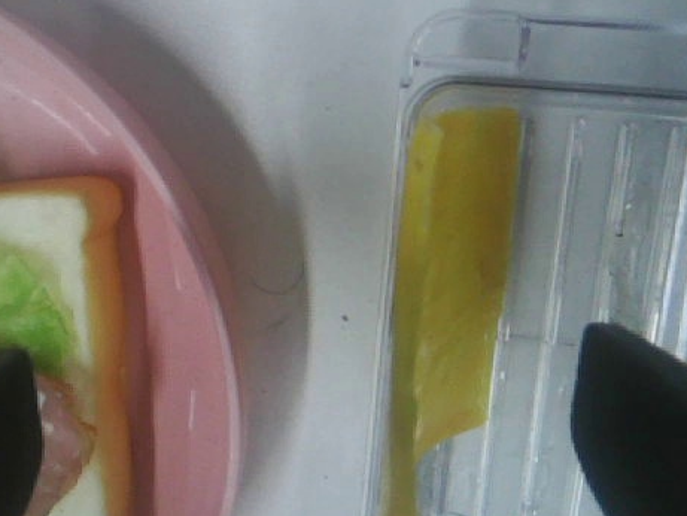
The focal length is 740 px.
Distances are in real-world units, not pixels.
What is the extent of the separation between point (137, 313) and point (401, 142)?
0.085m

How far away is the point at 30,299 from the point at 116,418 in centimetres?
3.9

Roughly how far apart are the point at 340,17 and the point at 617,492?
0.122 meters

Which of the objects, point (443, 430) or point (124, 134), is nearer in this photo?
point (124, 134)

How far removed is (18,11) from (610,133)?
155mm

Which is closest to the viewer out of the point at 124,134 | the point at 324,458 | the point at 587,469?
the point at 587,469

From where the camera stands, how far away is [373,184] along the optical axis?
0.627 ft

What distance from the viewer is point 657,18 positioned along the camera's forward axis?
172 mm

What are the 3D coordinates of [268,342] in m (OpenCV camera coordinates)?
(-0.021, 0.023, 0.206)

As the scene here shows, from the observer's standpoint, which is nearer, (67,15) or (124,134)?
(124,134)

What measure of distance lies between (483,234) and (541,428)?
5.6cm

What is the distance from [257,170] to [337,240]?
0.092 ft

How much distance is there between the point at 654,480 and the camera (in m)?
0.103

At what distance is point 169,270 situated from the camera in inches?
7.78

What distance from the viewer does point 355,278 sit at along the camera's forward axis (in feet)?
0.649

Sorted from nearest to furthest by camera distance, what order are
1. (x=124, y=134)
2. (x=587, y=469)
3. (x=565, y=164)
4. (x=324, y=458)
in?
(x=587, y=469), (x=124, y=134), (x=565, y=164), (x=324, y=458)

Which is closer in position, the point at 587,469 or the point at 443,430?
the point at 587,469

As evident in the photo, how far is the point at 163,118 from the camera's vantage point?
0.194 meters

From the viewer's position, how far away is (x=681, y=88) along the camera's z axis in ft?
0.577

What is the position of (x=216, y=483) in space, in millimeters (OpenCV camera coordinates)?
(-32, 57, 194)

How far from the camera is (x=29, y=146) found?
195 mm

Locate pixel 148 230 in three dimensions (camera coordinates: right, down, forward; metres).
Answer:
(-0.052, -0.007, 0.196)

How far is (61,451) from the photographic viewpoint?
0.184 metres
